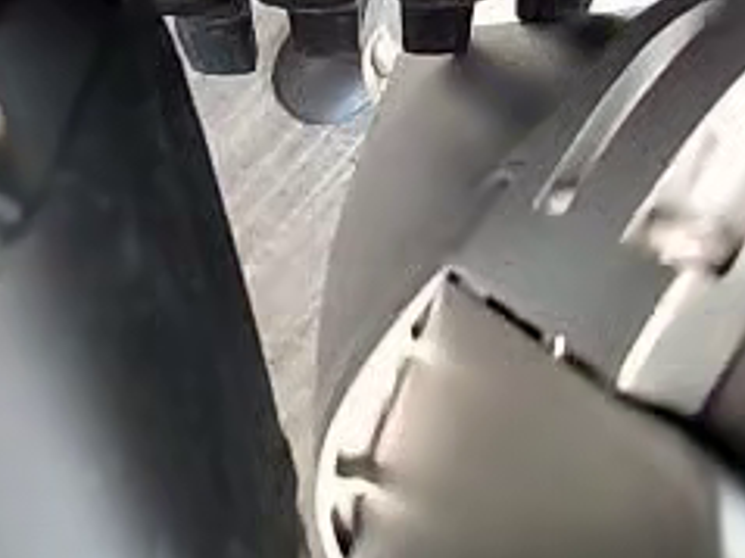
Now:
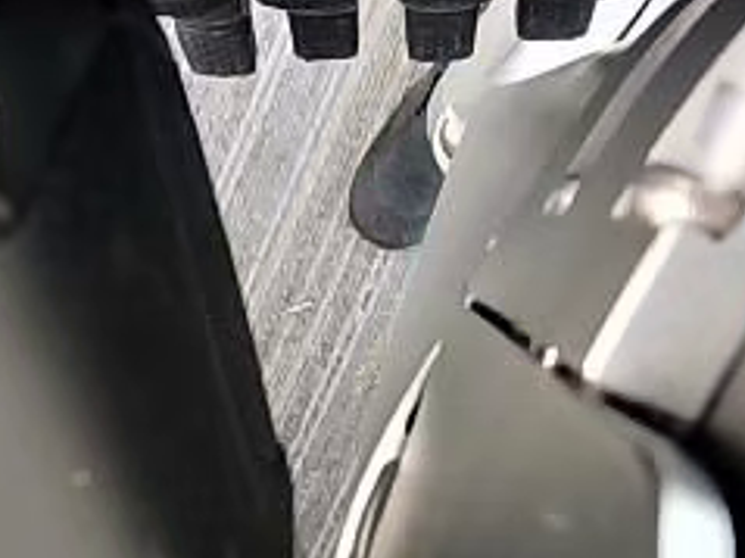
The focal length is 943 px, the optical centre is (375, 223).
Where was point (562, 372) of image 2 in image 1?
on the gripper
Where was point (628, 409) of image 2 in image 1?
on the gripper
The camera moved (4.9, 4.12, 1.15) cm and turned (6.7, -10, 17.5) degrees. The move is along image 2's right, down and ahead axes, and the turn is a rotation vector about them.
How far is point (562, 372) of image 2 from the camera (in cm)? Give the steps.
Same point in image 1: it moves with the camera, so can't triangulate
Depth by eye ≈ 8.0 cm
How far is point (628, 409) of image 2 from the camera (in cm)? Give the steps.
Same point in image 1: it moves with the camera, so can't triangulate
Depth by eye ≈ 7.3 cm
